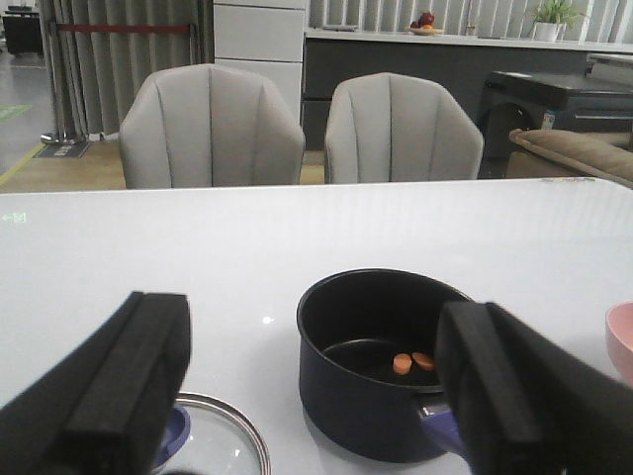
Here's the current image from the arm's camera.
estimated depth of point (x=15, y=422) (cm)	6.7
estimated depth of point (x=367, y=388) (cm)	34.7
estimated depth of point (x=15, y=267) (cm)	62.5
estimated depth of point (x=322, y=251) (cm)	71.4
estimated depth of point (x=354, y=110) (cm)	138.5
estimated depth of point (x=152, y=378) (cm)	8.1
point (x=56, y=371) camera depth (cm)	7.7
